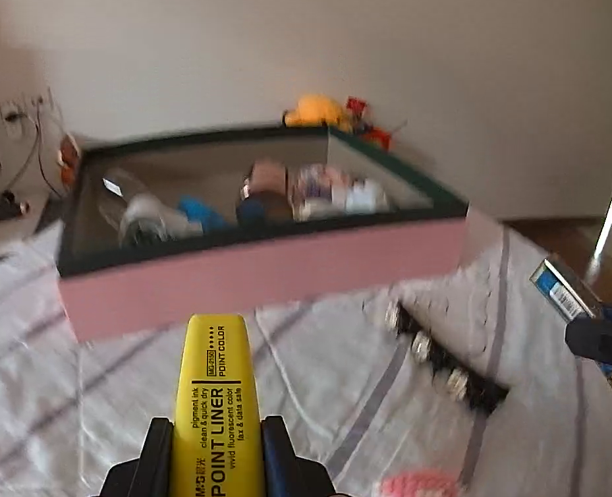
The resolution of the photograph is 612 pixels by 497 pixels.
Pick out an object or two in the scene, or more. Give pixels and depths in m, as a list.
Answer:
- pink brick toy (420, 492): 0.134 m
- yellow highlighter (219, 412): 0.104 m
- striped bedsheet (12, 419): 0.152 m
- pink storage box (262, 274): 0.241 m

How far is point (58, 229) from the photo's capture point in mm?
330

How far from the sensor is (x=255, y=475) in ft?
0.295

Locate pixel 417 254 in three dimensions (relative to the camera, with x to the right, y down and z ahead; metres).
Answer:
(0.080, 0.002, 0.285)

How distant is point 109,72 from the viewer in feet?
3.503

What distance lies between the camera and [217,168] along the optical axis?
0.433m

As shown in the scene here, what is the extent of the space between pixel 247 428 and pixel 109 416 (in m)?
0.107

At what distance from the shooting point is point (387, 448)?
0.171 metres

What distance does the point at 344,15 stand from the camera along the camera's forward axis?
1.284m

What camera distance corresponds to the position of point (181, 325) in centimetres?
23.2

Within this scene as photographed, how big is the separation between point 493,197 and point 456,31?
0.881 metres

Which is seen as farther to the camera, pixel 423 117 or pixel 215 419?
pixel 423 117

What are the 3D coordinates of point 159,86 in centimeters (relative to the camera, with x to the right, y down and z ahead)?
(-42.7, -53.2, 115.9)

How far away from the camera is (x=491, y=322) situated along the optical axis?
0.847 feet

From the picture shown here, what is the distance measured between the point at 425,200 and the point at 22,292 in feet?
1.067

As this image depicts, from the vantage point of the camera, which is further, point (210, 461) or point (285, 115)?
point (285, 115)

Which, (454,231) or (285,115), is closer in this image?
(454,231)

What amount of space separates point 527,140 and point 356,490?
223.9cm
